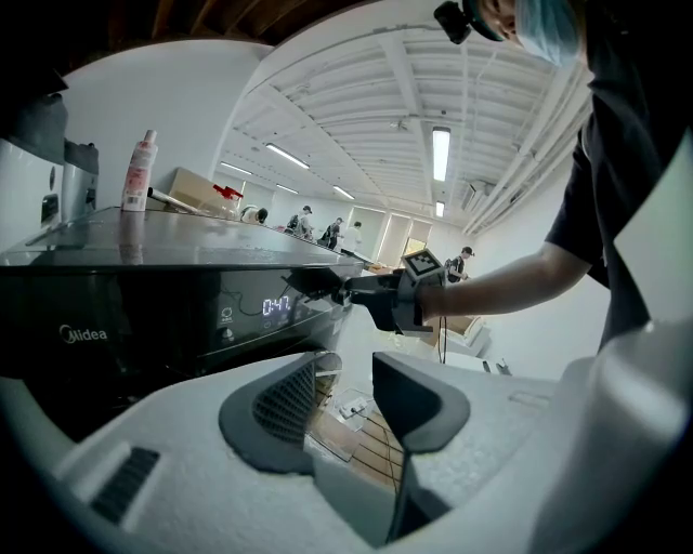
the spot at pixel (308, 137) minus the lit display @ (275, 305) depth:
2.4m.
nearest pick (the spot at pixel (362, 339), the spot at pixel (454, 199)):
The spot at pixel (362, 339).
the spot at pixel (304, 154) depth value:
3.4m.
